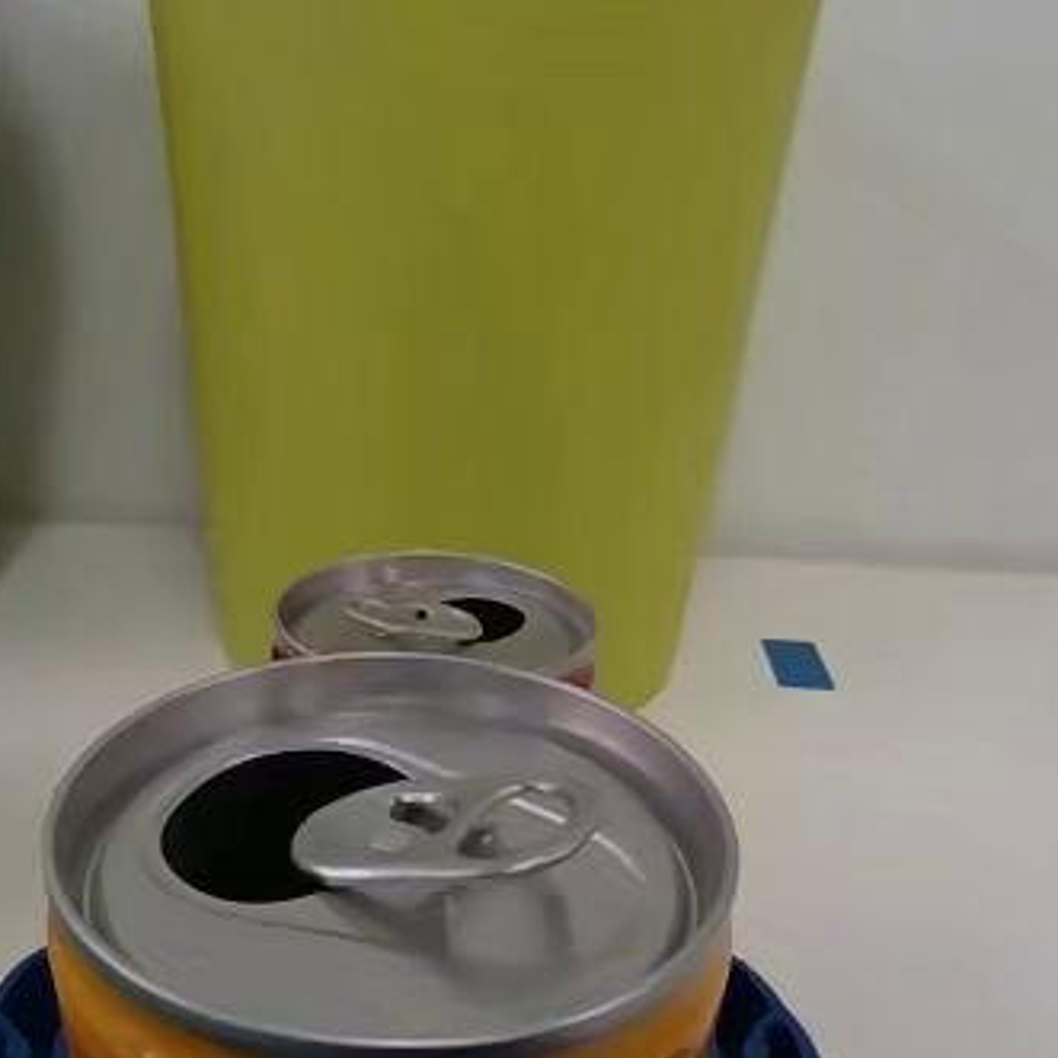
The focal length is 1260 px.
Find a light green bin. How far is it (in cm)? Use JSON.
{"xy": [493, 212], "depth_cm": 30.7}
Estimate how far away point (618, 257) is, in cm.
31.9
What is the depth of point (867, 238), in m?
0.475
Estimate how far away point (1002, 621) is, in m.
0.469
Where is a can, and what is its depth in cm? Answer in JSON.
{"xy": [484, 612], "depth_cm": 21.0}
